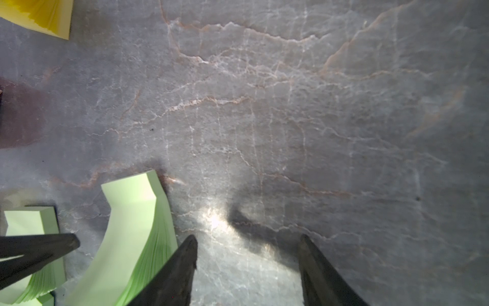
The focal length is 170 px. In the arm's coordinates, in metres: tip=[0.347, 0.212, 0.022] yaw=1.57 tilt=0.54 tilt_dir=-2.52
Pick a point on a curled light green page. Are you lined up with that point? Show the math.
Curled light green page: pixel (138, 191)
Going straight down, the gripper lands at: (253, 235)
Offset right in the image ≈ -0.087 m
Offset up in the image ≈ 0.019 m
Image right, in the arm's axes = (cos(yaw), sin(yaw)) = (cos(1.57), sin(1.57)) = (0.001, 1.000)
Image up, in the arm's axes = (-sin(yaw), cos(yaw)) = (-1.000, 0.001)
Move = offset right · image right + offset up · image up = -0.087 · (0.001, 1.000) + 0.019 · (-1.000, 0.001) = (-0.019, -0.087) m
Target = tip + move = (0.347, 0.212) + (-0.019, -0.087) = (0.328, 0.125) m
Length of the move = √((-0.019)² + (-0.087)²) = 0.089 m
Lined up (within 0.02 m)? 0.089 ≥ 0.02, so no
